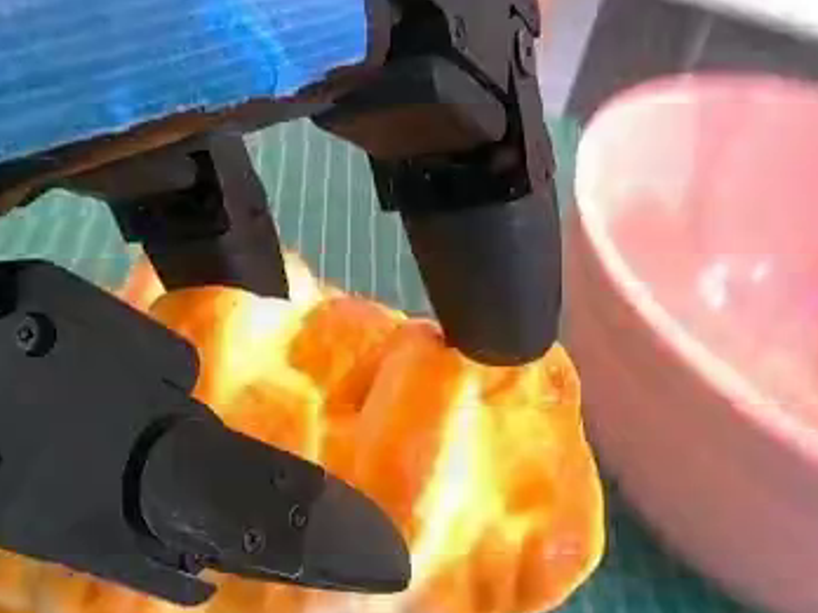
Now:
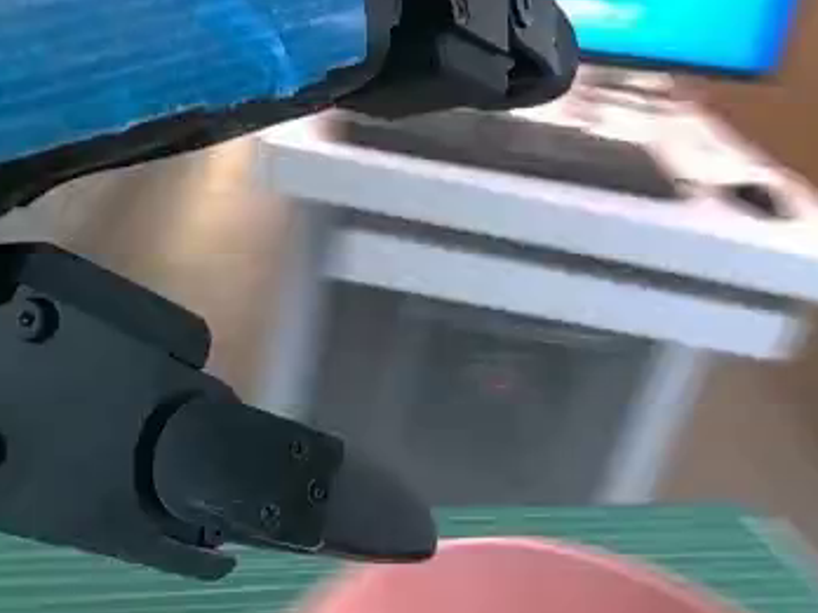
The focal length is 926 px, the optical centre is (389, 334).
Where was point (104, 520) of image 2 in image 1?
on the gripper
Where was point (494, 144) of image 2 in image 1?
out of view
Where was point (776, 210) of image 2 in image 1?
out of view
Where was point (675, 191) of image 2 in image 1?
out of view
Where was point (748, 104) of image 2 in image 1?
out of view
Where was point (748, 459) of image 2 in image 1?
out of view
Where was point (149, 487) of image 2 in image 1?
on the gripper
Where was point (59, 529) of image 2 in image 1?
on the gripper
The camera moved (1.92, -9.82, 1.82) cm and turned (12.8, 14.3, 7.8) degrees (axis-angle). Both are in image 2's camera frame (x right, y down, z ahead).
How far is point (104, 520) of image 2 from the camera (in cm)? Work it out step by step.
Match in image 1: it moves with the camera, so can't triangulate
Depth: about 9.3 cm
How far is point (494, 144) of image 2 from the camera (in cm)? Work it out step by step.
Match in image 1: out of view, so can't triangulate
Depth: about 107.7 cm
